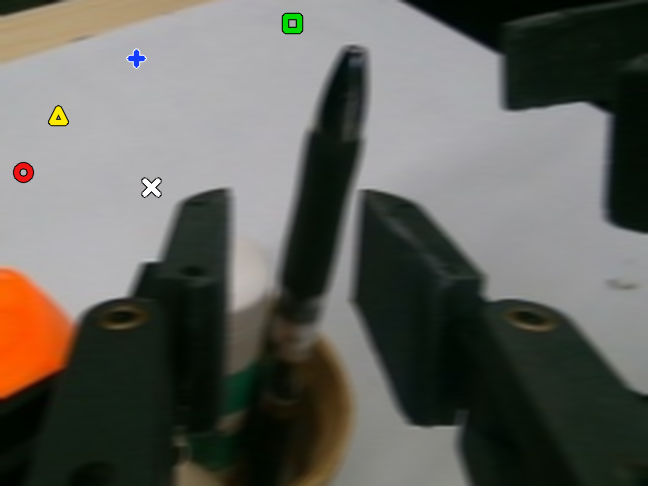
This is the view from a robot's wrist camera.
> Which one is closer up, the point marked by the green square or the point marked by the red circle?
point marked by the red circle
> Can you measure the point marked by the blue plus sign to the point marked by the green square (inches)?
5.2
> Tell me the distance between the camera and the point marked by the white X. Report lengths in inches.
10.9
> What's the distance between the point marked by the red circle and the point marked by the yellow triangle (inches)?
2.0
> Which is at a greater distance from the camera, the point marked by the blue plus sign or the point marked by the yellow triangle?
point marked by the blue plus sign
